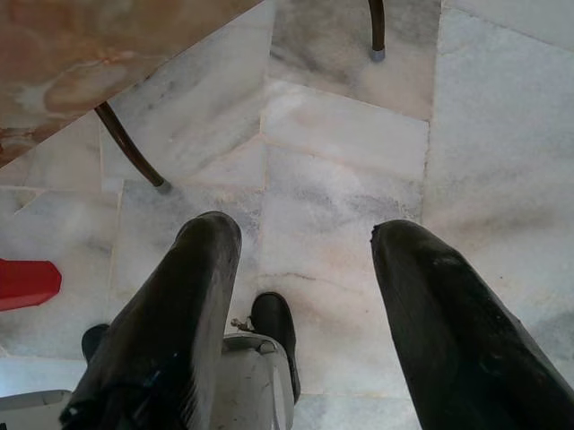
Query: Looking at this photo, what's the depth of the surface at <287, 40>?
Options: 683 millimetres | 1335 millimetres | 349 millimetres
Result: 683 millimetres
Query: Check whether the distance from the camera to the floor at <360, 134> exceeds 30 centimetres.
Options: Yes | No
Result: Yes
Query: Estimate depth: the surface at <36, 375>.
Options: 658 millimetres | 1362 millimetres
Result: 658 millimetres
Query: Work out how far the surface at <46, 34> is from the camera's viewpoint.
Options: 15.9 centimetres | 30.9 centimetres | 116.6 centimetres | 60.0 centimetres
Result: 30.9 centimetres
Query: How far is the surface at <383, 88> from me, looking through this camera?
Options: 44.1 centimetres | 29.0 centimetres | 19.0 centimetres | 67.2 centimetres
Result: 67.2 centimetres
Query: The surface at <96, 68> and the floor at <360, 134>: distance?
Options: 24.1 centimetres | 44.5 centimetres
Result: 44.5 centimetres
